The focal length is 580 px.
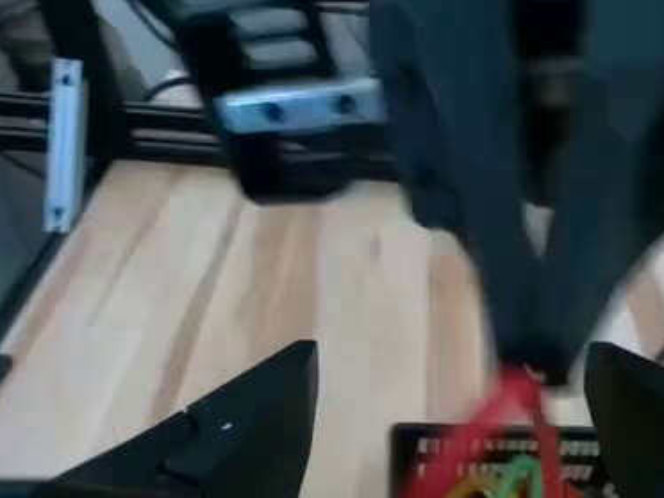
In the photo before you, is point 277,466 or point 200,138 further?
point 200,138

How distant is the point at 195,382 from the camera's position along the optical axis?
1.425 ft

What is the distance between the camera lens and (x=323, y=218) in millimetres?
558

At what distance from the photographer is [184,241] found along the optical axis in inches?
21.11

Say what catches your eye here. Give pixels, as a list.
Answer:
- black mesh tray (416, 461)
- red rubber band (514, 422)

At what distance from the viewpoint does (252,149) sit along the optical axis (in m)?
0.172

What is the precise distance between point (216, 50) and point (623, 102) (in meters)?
0.107

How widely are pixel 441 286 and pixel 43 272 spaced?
0.335 metres

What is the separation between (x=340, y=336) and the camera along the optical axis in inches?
18.16

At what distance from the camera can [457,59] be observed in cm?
10.7

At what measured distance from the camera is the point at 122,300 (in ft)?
1.608

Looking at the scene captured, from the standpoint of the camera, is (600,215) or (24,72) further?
(24,72)

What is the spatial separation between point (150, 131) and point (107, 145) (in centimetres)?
4.5

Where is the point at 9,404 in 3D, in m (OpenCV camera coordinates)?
(-0.222, 0.108, 0.425)

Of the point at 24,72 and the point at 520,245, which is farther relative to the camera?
the point at 24,72

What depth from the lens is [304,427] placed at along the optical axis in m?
0.095

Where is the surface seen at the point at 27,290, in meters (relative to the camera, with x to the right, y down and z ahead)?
(-0.244, 0.034, 0.496)

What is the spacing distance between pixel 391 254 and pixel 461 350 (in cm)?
11.6
